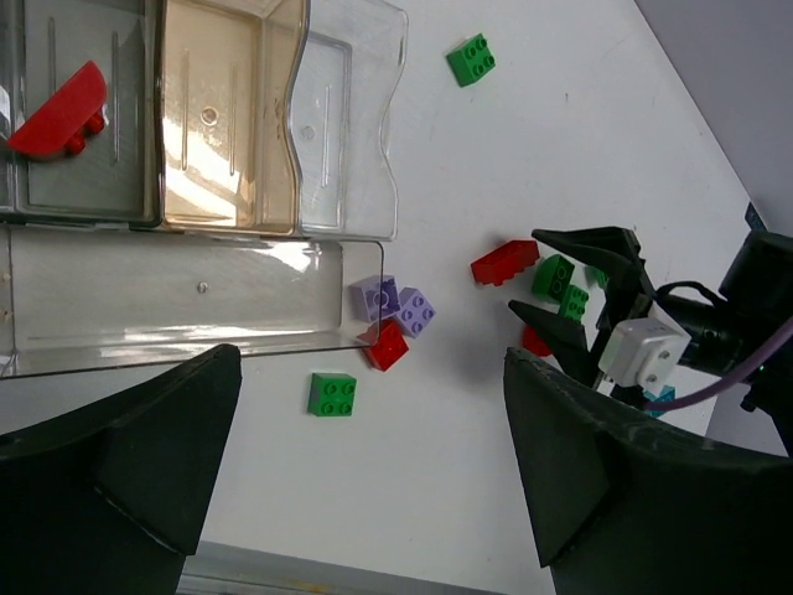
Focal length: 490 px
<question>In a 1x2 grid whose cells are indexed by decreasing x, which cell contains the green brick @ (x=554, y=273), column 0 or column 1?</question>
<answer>column 0</answer>
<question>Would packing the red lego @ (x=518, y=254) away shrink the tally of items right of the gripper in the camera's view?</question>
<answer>yes</answer>
